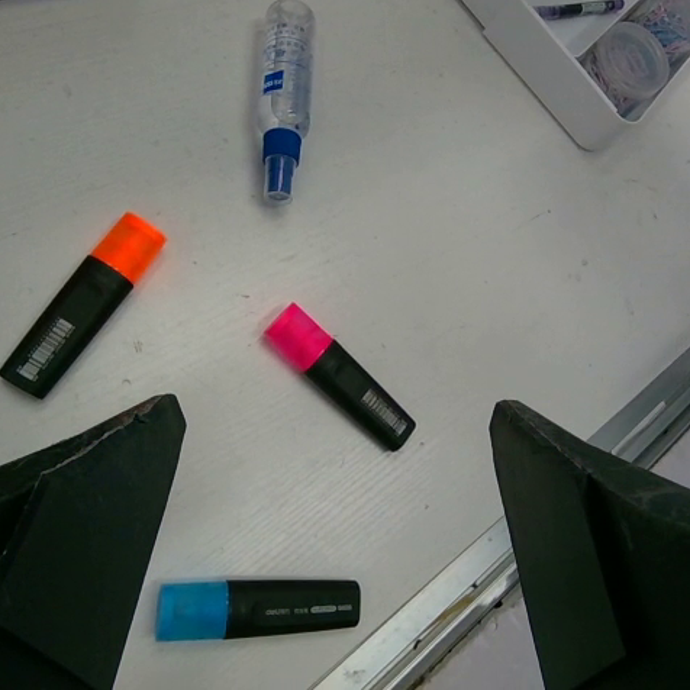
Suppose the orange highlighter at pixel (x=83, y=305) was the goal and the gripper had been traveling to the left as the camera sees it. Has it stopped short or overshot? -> stopped short
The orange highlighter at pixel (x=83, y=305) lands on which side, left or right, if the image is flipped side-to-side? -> right
